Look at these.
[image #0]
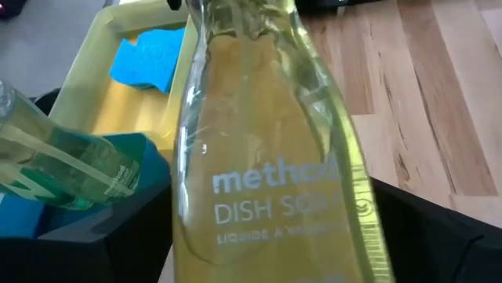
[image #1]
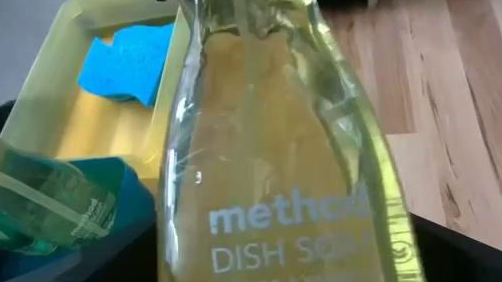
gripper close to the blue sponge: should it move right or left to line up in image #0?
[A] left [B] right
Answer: A
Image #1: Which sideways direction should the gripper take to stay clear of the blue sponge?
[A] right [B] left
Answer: A
